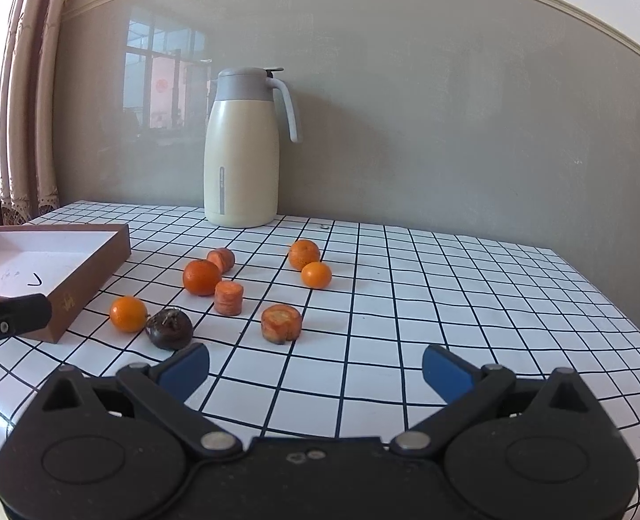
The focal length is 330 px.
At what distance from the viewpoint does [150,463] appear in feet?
0.145

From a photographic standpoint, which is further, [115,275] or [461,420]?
[115,275]

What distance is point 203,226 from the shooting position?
1.832 feet

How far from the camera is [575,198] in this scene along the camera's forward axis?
1.843ft

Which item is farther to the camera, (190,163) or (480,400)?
(190,163)

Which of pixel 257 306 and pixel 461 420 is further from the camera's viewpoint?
pixel 257 306

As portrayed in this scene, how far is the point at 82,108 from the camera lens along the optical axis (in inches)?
24.70

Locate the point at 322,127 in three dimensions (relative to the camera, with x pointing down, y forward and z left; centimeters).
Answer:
(-25.3, 59.6, -0.5)

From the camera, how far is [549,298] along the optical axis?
0.389 meters

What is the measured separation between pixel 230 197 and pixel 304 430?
1.370 ft

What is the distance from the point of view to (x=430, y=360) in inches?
4.91

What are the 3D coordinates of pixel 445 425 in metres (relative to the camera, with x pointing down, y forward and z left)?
(0.035, 0.061, -0.027)

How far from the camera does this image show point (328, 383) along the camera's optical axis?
244 mm

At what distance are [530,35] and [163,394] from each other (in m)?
0.784

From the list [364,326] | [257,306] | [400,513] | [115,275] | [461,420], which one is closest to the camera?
[400,513]

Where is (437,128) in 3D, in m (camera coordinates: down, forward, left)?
(-0.251, 0.566, -0.223)

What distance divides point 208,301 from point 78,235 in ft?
0.879

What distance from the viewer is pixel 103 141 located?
0.654 metres

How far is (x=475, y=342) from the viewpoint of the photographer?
0.977 feet

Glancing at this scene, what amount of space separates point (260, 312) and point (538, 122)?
0.638 m

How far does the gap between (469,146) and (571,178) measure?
0.261m

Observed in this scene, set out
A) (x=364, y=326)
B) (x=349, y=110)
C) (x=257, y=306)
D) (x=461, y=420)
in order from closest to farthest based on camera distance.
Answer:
(x=461, y=420) < (x=364, y=326) < (x=257, y=306) < (x=349, y=110)

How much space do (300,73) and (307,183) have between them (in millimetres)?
222
